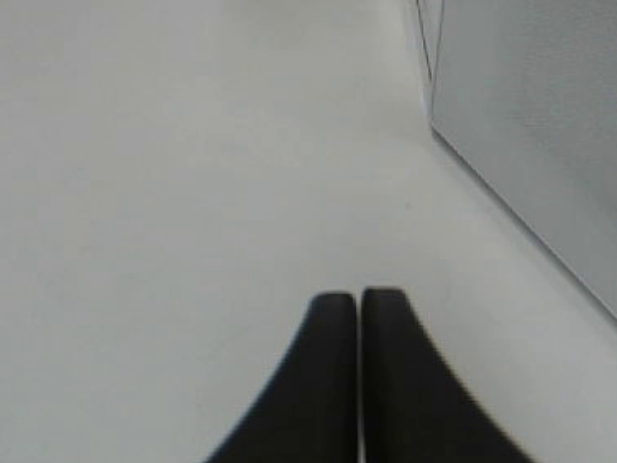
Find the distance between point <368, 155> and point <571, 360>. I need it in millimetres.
about 173 millimeters
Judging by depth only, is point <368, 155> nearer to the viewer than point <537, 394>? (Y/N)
N
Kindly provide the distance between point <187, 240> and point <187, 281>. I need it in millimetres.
about 28 millimeters
